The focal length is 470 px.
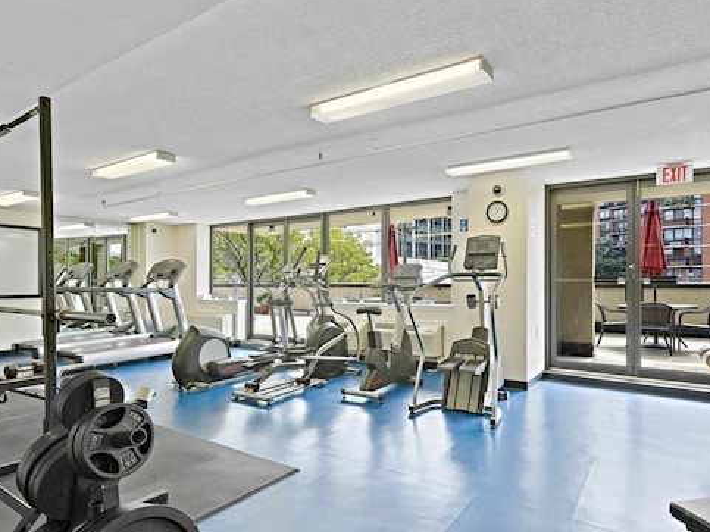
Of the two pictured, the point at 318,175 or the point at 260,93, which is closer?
the point at 260,93

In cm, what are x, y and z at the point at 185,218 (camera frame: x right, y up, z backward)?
(-317, 89, -896)

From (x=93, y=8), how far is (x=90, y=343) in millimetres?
6057

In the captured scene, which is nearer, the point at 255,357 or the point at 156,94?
the point at 156,94

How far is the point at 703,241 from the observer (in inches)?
209

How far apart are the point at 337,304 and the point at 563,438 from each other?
455 cm

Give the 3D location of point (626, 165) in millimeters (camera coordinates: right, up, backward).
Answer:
(2841, 1048, -4885)

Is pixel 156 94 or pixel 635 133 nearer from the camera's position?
pixel 156 94

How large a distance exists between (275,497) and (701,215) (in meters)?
5.50

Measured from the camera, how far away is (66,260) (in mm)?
9349

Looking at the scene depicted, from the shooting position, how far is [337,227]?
819 centimetres

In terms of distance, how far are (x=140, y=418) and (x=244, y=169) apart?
13.0 feet

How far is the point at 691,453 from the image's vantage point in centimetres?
330

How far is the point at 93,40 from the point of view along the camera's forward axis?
2.45 m

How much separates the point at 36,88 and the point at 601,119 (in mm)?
3892

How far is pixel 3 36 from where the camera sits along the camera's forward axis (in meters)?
2.42

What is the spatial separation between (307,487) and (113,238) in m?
8.42

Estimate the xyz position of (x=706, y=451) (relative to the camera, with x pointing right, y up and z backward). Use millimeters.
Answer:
(2562, -1356, -3328)

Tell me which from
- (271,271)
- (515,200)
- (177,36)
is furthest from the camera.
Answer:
(271,271)

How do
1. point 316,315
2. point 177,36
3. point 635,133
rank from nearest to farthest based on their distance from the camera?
point 177,36, point 635,133, point 316,315

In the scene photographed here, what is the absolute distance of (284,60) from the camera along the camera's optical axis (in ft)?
8.71

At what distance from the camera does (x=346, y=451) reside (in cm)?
342

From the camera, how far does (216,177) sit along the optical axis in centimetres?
567
